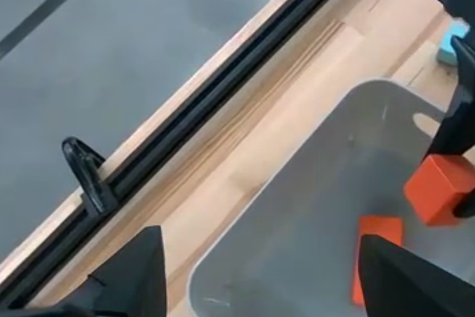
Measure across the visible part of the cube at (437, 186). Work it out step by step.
Physical size ≈ 2.8 cm
Opposite edges: (414, 174), (461, 200)
Apparent size = sqrt((461 - 414)^2 + (200 - 174)^2) = 54 px
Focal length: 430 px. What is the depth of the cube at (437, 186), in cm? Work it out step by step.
Distance = focal length * physical size / apparent size = 430 * 2.8 / 54 = 22.3 cm
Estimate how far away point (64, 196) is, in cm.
139.6
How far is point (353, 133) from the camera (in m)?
0.334
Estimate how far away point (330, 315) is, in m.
0.312
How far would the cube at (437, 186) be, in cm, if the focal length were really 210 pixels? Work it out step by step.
Distance = focal length * physical size / apparent size = 210 * 2.8 / 54 = 10.9 cm
